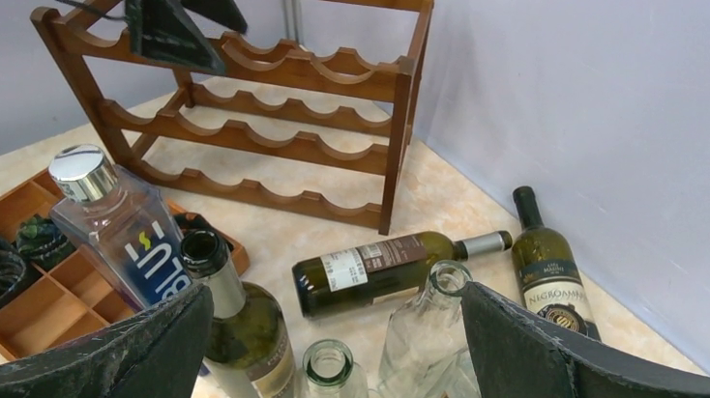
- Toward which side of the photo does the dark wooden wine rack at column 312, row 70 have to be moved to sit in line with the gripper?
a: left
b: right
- b
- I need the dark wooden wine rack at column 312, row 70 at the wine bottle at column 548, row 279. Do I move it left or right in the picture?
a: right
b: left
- a
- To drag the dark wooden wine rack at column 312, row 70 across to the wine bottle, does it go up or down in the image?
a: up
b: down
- b
